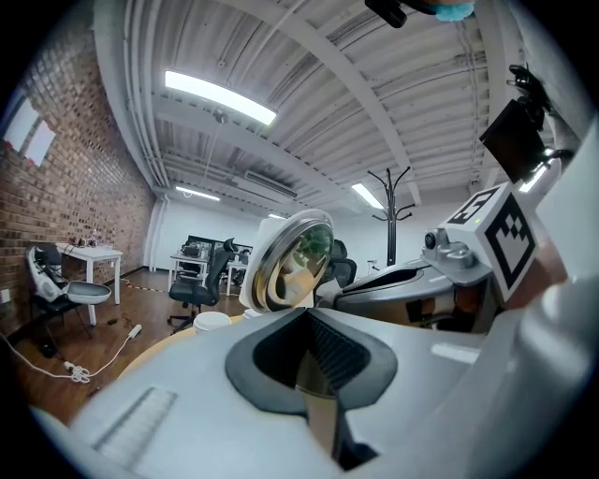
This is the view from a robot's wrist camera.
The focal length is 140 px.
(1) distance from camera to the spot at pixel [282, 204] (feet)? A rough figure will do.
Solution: 15
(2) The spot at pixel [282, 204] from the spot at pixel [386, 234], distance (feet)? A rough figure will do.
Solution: 11
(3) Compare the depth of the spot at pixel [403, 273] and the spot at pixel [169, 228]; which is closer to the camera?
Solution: spot at pixel [403, 273]
